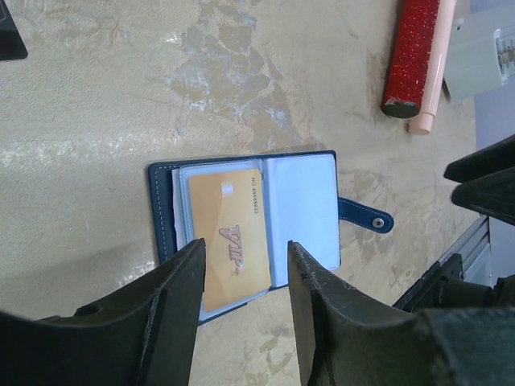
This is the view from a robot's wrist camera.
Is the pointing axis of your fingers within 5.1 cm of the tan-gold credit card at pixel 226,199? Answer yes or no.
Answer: yes
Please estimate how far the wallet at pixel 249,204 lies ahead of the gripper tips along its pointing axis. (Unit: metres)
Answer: 0.056 m
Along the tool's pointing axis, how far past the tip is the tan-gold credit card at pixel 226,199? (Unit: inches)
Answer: 2.0 in
